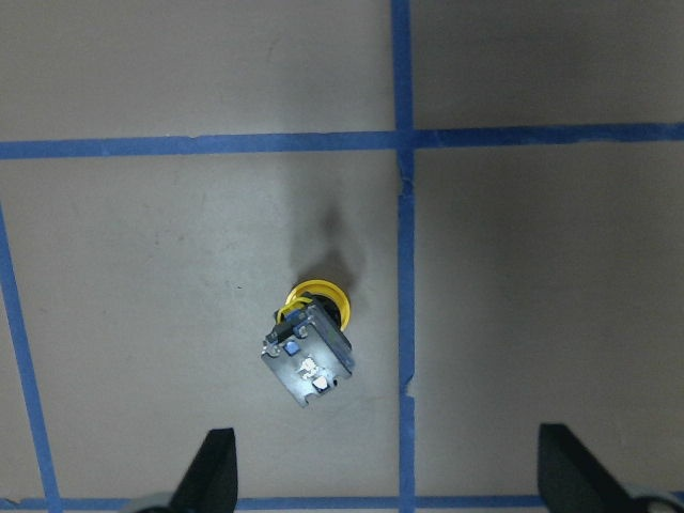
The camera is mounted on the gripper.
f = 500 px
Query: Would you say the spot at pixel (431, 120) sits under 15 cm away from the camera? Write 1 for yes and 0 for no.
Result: 0
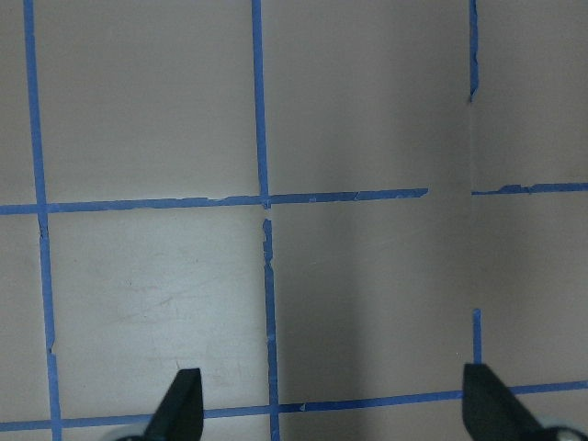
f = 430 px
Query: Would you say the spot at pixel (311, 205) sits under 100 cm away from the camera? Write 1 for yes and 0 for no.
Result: 1
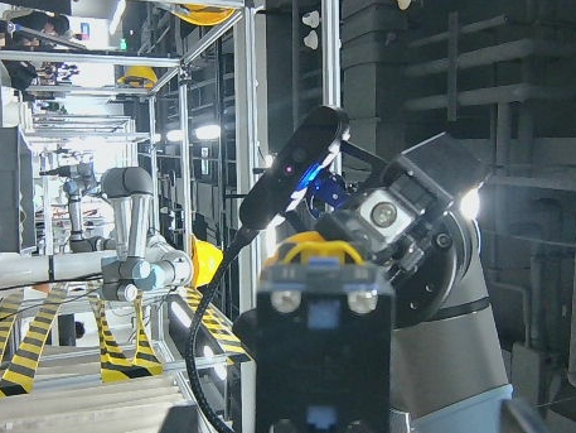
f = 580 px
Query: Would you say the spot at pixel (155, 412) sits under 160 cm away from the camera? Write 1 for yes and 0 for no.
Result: 0
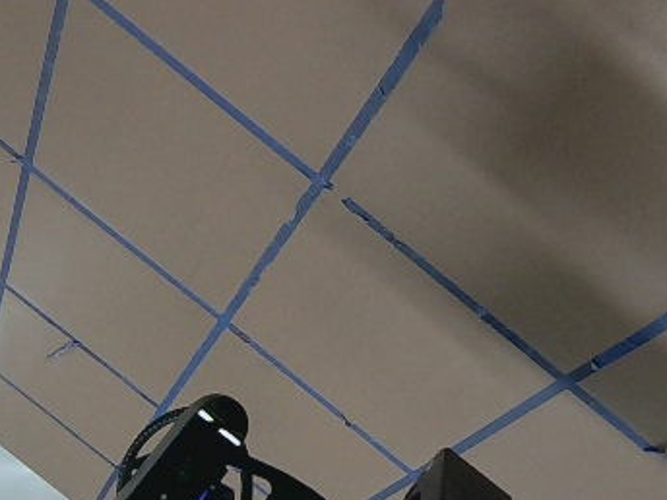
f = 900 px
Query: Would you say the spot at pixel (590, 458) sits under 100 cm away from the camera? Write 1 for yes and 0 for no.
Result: 1
